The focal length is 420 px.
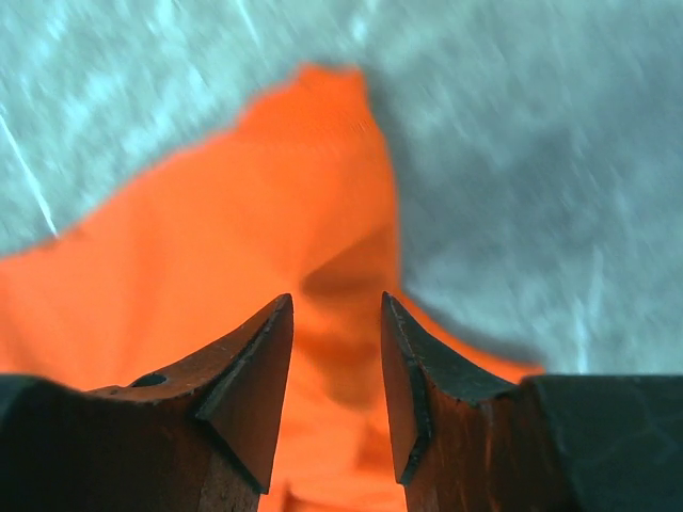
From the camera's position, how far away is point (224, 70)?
0.518 ft

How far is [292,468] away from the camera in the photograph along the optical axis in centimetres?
20.6

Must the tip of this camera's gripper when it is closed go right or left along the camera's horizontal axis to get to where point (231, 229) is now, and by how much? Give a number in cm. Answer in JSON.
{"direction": "left", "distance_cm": 4.6}

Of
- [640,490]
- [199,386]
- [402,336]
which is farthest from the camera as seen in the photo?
[402,336]

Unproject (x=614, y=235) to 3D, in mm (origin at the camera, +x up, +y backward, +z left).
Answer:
(7, -153, -97)

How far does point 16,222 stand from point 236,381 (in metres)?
0.189

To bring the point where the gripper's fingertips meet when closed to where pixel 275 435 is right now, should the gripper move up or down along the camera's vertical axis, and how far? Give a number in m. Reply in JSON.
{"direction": "down", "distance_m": 0.034}

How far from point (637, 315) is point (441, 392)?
137 millimetres

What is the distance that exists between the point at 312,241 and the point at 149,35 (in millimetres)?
100

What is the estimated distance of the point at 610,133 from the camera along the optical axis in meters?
0.141

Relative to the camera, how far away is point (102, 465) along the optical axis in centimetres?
4.4

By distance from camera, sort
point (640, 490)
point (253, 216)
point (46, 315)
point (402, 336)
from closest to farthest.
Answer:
point (640, 490) → point (402, 336) → point (253, 216) → point (46, 315)

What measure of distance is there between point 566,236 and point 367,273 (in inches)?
3.03

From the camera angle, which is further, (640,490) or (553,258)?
(553,258)

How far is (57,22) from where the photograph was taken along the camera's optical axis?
163 millimetres

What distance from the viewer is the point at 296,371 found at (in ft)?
0.621

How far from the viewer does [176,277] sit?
193 millimetres

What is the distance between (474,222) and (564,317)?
54 millimetres

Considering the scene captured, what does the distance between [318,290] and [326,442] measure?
7.4 centimetres

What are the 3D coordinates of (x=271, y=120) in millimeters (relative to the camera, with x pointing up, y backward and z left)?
(51, -158, 30)

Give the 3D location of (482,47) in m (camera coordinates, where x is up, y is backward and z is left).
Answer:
(0.069, -0.140, -0.045)

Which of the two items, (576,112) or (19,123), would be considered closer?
(576,112)

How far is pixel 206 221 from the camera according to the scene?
0.180m

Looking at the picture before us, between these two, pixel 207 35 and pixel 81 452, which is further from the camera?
pixel 207 35

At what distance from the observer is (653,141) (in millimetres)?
140

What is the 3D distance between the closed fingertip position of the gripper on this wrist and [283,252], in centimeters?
3.9

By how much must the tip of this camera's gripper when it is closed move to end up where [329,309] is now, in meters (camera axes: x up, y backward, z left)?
(-0.006, -0.033, 0.004)
